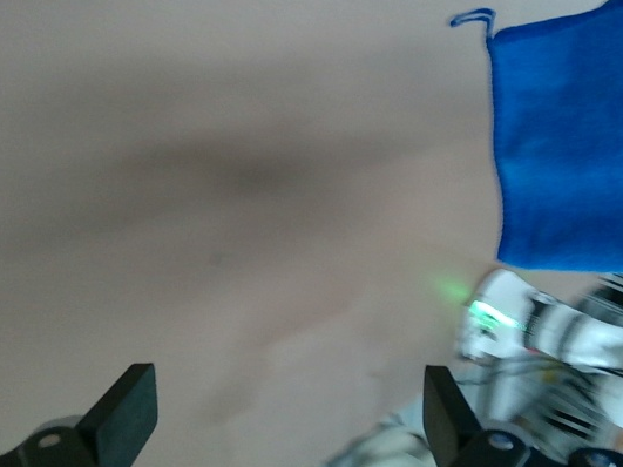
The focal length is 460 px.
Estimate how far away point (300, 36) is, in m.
0.573
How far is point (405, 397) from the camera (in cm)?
99.8
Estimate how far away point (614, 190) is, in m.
0.247
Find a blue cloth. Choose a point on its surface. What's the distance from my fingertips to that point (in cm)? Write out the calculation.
Where the fingertips would meet: pixel (289, 392), depth ≈ 16.4 cm
Blue cloth: pixel (591, 86), depth ≈ 25.8 cm
Forward = object depth - fingertip depth = 25.8 - 16.4 = 9.4 cm
Right of the fingertips ≈ 16.7 cm
Down from the fingertips ≈ -13.9 cm
Straight-line distance = √(forward² + right² + down²) = √(9.4² + 16.7² + (-13.9)²) = 23.7 cm
